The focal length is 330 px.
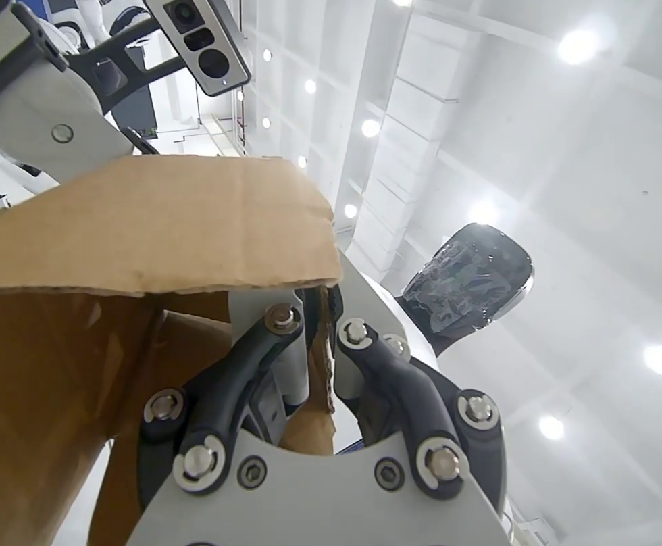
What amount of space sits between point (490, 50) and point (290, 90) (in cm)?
389.7

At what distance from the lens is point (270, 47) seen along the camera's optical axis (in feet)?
20.327

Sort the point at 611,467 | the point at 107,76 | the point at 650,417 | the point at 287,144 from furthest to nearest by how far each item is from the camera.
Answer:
the point at 287,144 > the point at 611,467 > the point at 650,417 > the point at 107,76

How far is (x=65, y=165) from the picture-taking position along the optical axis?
0.446ft

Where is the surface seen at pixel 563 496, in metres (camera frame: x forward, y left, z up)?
(4.504, -3.207, -3.092)

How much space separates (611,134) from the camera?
325.9 centimetres

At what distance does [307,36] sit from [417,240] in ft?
13.693

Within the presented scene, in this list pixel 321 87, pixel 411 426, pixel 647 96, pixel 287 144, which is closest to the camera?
pixel 411 426

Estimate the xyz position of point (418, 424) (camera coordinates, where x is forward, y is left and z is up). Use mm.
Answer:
(70, -18, -31)

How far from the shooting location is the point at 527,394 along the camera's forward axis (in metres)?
4.662

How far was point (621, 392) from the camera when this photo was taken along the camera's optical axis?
12.198ft

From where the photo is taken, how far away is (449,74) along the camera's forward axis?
4.013m

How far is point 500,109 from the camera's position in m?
3.940

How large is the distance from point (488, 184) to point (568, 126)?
109.8 cm

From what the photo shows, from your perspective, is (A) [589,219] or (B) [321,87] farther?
(B) [321,87]

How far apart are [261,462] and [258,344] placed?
0.094ft

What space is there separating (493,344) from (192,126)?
719.9 centimetres

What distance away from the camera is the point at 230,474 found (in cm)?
6.4

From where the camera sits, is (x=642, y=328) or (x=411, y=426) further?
(x=642, y=328)

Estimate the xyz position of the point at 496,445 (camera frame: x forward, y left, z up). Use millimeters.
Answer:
(72, -36, -37)

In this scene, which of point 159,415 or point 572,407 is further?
point 572,407

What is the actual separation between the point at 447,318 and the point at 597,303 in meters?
4.312

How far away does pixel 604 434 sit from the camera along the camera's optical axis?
3.943 metres
